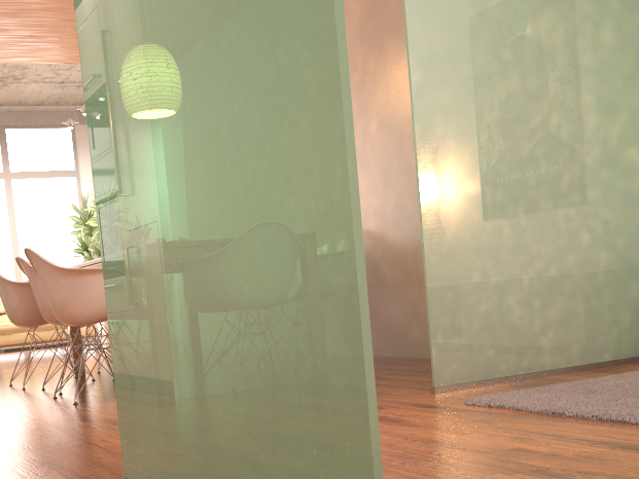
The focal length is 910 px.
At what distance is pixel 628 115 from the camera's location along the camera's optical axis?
450 centimetres

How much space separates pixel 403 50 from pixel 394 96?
0.27 meters

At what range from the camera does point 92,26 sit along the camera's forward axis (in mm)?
2324

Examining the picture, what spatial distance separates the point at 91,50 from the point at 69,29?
5605mm

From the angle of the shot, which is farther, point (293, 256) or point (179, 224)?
point (179, 224)

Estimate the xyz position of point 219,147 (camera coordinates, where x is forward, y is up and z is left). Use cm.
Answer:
(167, 16, 18)

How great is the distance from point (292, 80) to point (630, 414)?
1.90m

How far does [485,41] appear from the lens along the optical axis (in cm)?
413

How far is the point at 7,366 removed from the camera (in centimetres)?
879

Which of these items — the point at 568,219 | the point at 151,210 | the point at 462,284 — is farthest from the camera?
the point at 568,219

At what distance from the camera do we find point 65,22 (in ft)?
24.3

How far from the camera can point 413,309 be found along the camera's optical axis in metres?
5.73

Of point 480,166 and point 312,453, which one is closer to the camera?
point 312,453

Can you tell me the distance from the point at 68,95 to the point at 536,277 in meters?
9.56

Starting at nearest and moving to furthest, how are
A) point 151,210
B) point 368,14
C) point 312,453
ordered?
1. point 312,453
2. point 151,210
3. point 368,14

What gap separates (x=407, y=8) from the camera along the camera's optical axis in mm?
3950

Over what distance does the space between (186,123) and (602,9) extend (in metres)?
3.18

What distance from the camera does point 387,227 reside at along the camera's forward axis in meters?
5.94

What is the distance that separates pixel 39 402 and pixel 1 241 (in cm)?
803

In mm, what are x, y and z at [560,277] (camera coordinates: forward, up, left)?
(4236, -177, -1080)

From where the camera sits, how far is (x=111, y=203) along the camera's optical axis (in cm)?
229

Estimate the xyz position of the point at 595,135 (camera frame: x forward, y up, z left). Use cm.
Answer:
(440, 46, -125)

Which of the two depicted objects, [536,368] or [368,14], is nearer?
[536,368]
